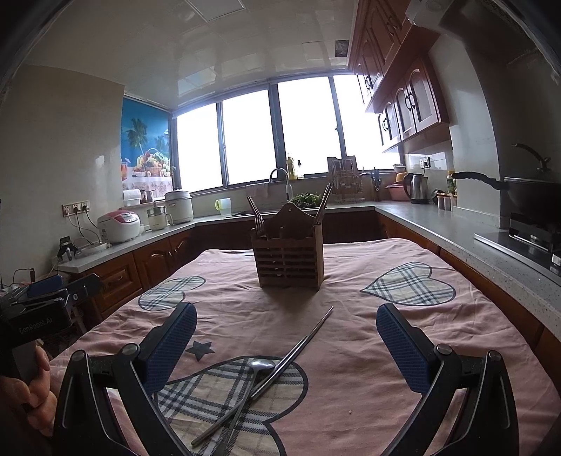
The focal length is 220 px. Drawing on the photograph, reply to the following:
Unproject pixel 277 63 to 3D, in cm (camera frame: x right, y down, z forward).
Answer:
(-7.4, -177.6, 162.9)

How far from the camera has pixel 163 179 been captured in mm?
2196

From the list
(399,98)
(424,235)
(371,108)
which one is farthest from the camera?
(371,108)

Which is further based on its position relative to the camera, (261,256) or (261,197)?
(261,197)

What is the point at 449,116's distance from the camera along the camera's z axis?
0.68 metres

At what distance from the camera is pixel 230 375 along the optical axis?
23.3 centimetres

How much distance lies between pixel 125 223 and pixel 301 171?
64.22 inches

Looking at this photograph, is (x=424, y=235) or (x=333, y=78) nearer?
(x=424, y=235)

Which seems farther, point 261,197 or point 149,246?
point 261,197

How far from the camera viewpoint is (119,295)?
909mm

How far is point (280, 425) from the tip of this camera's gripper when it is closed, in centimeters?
15.0

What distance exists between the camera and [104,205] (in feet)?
4.14

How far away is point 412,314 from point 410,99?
4.284ft

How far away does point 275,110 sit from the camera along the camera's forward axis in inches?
81.63

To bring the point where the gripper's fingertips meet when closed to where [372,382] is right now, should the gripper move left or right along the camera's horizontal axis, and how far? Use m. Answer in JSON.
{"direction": "right", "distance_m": 0.098}

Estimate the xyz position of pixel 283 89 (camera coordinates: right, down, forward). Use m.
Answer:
(-0.016, -1.708, 2.012)

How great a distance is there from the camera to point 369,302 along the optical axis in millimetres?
367

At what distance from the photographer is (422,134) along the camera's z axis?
103.3 cm

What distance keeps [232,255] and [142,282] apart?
782 millimetres

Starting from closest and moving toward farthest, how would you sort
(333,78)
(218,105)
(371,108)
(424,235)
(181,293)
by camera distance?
1. (181,293)
2. (424,235)
3. (371,108)
4. (333,78)
5. (218,105)

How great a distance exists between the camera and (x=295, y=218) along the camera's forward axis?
49.7 cm

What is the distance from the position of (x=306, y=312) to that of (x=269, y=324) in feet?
0.23

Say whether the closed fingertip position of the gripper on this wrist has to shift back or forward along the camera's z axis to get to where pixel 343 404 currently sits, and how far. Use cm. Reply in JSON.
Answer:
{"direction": "forward", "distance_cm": 4.3}

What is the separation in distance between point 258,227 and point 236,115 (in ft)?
7.40

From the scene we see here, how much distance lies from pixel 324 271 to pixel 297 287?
10.3 centimetres

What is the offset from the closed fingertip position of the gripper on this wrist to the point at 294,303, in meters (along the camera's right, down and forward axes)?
(0.017, 0.086, 0.277)

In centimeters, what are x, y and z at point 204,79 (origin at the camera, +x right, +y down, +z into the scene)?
(-85.0, -170.2, 168.7)
